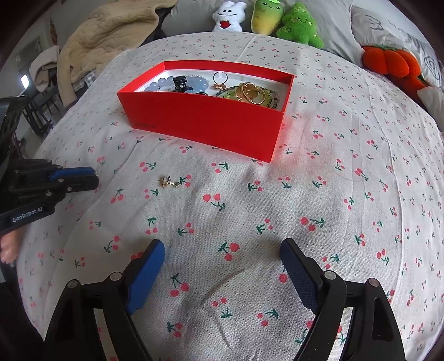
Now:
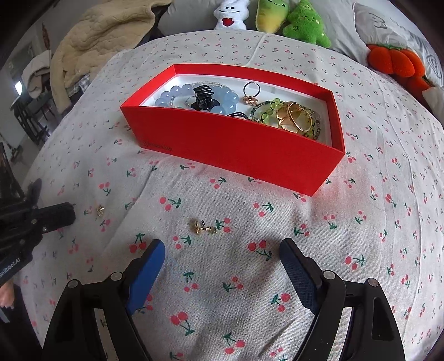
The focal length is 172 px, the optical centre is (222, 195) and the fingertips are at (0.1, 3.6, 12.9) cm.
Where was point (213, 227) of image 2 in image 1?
[177, 182]
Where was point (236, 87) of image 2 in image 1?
[210, 77]
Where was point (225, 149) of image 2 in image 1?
[191, 122]
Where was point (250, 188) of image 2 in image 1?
[211, 152]
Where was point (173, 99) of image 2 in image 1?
[159, 88]
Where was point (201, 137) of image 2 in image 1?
[174, 113]
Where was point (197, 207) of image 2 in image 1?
[167, 168]
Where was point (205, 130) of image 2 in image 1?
[176, 106]
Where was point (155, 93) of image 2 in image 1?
[145, 84]
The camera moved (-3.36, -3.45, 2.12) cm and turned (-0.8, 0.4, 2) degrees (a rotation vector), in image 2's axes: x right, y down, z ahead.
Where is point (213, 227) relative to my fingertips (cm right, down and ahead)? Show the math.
In image 1: (177, 182)
Lens distortion: small
With the camera's turn undone = (177, 182) rotated by (0.8, -0.4, -2) degrees = (175, 181)
Disparity in y = 181 − 227 = -46 px
Pixels from centre = 181 − 195 = -14 px
Depth = (focal length × move down − pixels from centre × move ahead) ÷ disparity = (172 × (-3.45) − (-14) × 2.12) ÷ (-46) = (-593.4 − (-29.68)) ÷ (-46) = -563.72 ÷ (-46) = 12.3 cm
Right of the camera = (x − centre x) × depth ÷ focal length = (213 − 222) × 12.3 ÷ 172 = -0.6 cm
Down from the camera = (y − centre y) × depth ÷ focal length = (227 − 195) × 12.3 ÷ 172 = 2.3 cm
From the fingertips = (right, down, depth) − fingertips = (-0.6, 2.3, 12.3) − (0.1, 3.6, 12.9) = (-0.7, -1.3, -0.6) cm
Between the fingers? maybe
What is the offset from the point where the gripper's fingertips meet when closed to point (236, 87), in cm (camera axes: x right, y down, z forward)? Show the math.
In image 1: (210, 77)
Lens distortion: too large to triangulate
Depth by eye ≈ 14.8 cm
Right of the camera ≈ 1.4 cm
Down from the camera ≈ -10.9 cm
From the fingertips = (right, down, depth) − fingertips = (1.4, -10.9, 14.8) − (0.1, 3.6, 12.9) = (1.3, -14.5, 1.9) cm
Between the fingers? no
